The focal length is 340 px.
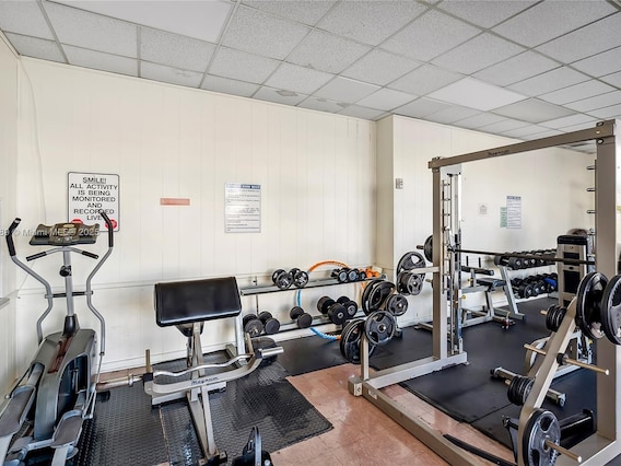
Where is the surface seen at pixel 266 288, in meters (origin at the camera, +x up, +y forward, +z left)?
(-0.58, 3.55, 0.47)

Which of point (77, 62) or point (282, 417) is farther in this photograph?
point (77, 62)

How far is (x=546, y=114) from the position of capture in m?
4.24

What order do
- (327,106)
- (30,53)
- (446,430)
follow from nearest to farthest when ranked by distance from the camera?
(446,430) < (30,53) < (327,106)

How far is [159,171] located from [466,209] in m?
4.10

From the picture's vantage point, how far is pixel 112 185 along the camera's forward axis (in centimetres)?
303

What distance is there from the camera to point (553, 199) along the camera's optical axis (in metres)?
5.97

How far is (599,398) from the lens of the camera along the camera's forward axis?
201 cm

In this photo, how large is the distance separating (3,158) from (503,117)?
5.18m

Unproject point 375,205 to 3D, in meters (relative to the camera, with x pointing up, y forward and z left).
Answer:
(0.37, 4.50, -0.87)

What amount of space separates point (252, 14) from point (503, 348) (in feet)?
12.8

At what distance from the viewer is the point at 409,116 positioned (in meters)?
4.27

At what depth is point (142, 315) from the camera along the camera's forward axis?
316 centimetres

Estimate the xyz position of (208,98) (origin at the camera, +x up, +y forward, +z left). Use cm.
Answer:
(136, 341, 104)

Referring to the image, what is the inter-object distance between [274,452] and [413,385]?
1335 millimetres

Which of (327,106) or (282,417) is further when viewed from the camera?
(327,106)

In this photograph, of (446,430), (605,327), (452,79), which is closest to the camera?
(605,327)

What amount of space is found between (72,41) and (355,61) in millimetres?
2172

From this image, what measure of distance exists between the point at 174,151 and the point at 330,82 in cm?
166

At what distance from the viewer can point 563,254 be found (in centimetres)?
361

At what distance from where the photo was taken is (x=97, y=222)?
300 centimetres

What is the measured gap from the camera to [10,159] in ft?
8.38

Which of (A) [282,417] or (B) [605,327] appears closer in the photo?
(B) [605,327]
